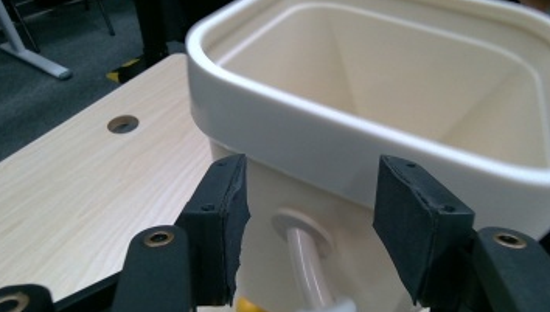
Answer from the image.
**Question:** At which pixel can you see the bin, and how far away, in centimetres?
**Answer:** [389, 79], 26.4 centimetres

